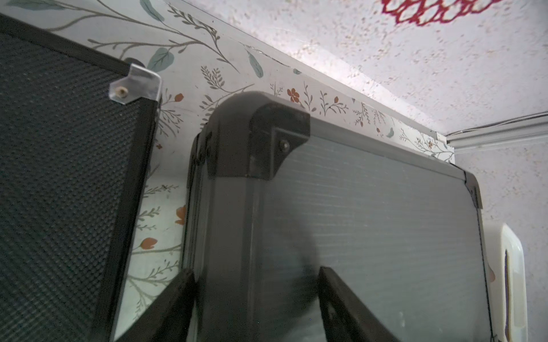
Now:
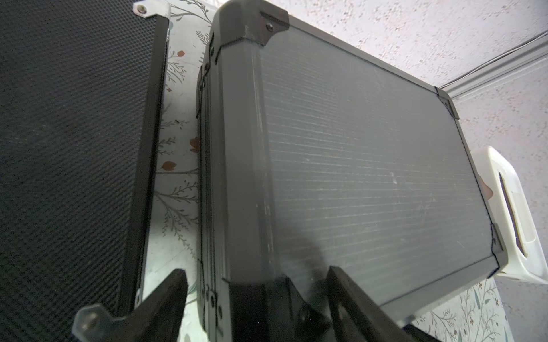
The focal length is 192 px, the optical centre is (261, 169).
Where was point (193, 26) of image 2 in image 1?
[198, 61]
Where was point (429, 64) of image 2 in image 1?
[459, 109]
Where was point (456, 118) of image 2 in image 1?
[479, 207]
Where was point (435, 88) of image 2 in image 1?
[464, 174]
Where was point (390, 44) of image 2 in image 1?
[422, 85]
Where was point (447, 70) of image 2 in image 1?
[477, 117]
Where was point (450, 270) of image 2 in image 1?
out of view
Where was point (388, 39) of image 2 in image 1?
[421, 81]
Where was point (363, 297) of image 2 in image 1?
on the gripper
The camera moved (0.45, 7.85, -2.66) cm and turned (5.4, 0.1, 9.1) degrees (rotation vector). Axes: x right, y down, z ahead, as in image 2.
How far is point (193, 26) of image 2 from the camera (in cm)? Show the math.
Same point in image 1: (198, 61)
Lens distortion: small, but non-square pixels can throw off triangulation
Depth ≈ 20.5 cm
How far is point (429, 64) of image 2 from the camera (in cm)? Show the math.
Same point in image 1: (459, 109)
Lens distortion: small, but non-square pixels can throw off triangulation
Depth ≈ 41.4 cm
